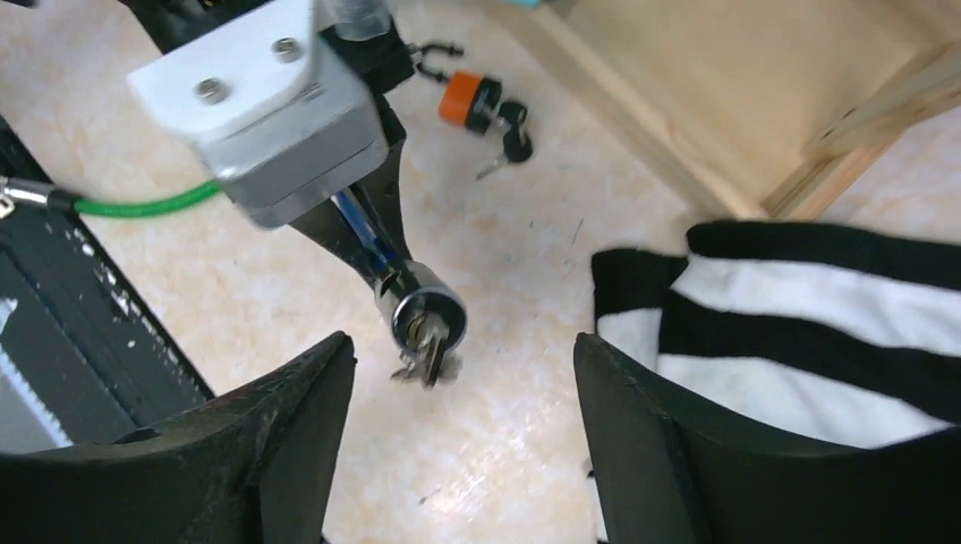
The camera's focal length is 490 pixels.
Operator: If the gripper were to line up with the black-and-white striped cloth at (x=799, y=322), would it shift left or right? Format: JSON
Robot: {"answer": "right"}
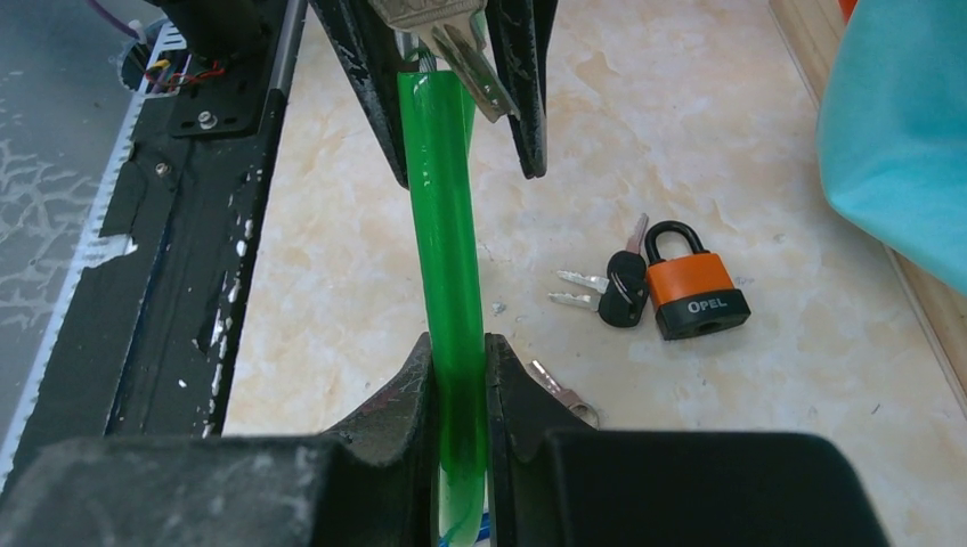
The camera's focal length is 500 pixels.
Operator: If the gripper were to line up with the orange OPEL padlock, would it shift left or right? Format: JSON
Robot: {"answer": "right"}
